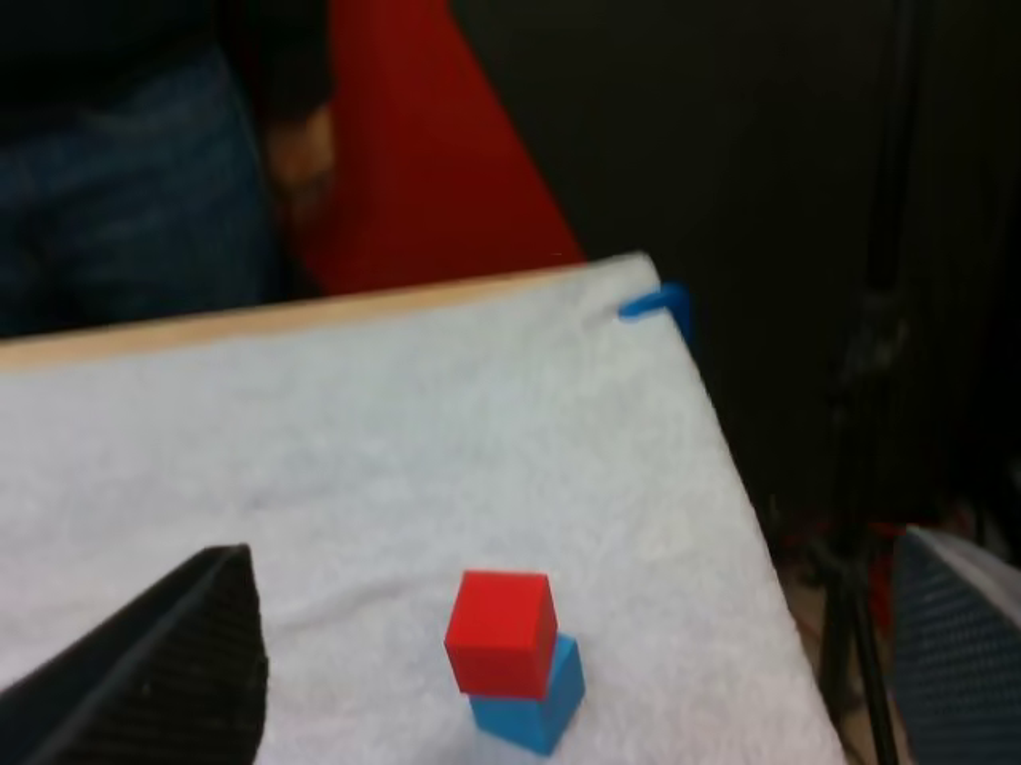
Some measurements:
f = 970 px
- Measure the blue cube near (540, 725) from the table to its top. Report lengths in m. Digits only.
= 0.039
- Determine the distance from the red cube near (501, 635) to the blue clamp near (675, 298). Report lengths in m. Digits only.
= 0.381
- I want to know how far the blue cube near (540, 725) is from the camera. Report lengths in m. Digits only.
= 0.438
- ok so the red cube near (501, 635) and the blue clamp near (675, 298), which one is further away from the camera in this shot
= blue clamp
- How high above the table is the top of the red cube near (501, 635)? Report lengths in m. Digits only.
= 0.076
